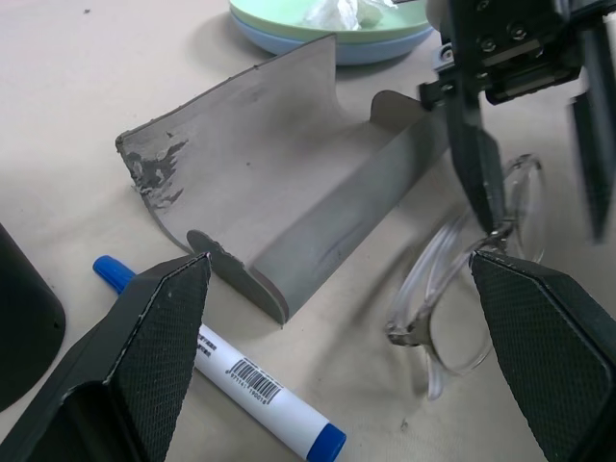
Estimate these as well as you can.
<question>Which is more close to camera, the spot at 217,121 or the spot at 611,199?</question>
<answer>spot at 611,199</answer>
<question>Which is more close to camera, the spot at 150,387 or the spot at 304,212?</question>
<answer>spot at 150,387</answer>
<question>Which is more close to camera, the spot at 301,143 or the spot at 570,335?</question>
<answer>spot at 570,335</answer>
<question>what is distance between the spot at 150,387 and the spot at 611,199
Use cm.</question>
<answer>15.2</answer>
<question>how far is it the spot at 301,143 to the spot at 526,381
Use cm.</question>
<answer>20.1</answer>
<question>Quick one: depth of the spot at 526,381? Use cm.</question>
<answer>7.7</answer>
